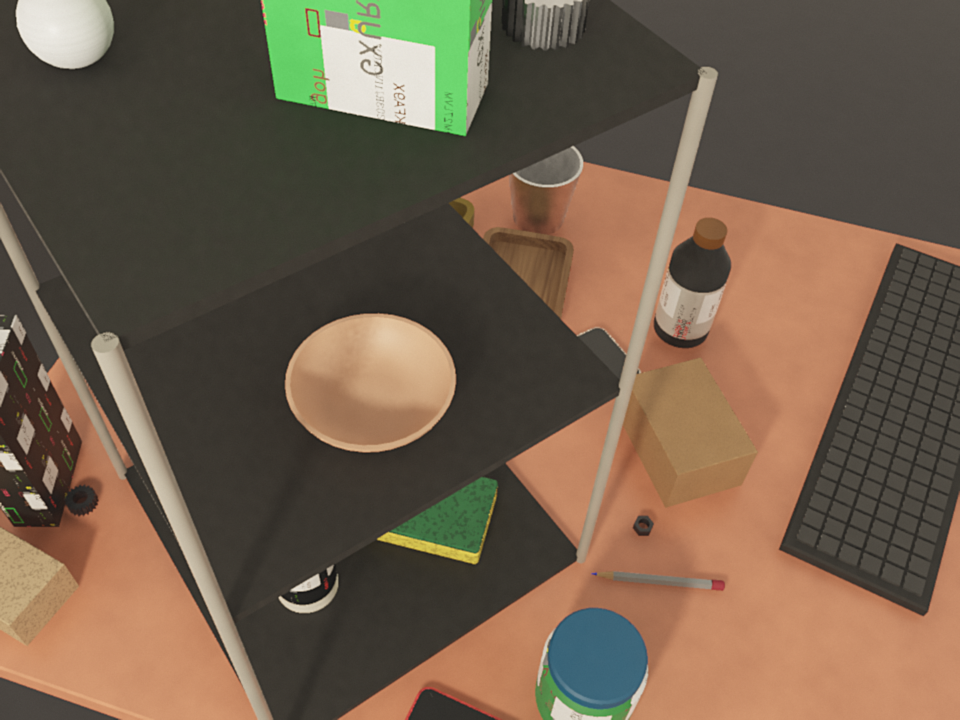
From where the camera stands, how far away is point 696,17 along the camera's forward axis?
9.861ft

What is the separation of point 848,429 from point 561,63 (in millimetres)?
609

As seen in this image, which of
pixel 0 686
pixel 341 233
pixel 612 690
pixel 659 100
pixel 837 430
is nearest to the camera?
pixel 341 233

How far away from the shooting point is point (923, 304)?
1.043 metres

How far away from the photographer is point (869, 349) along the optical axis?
0.999 m

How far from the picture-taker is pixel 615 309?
1.043 m

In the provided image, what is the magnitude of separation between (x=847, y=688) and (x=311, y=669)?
439 mm

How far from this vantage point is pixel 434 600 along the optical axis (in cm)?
82.3

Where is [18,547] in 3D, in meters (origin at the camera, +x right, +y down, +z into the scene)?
(-0.380, 0.155, 0.800)

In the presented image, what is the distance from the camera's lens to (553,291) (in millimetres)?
1052

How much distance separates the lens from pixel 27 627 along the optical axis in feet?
2.569

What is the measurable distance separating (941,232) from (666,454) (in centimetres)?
192.4

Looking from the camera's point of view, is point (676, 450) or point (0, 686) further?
point (0, 686)

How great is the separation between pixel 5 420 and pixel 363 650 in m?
0.335

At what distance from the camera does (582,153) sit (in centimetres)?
259.1

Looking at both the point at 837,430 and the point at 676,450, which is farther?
the point at 837,430

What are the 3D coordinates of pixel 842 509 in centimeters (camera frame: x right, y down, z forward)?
(32.9, 13.6, 88.2)
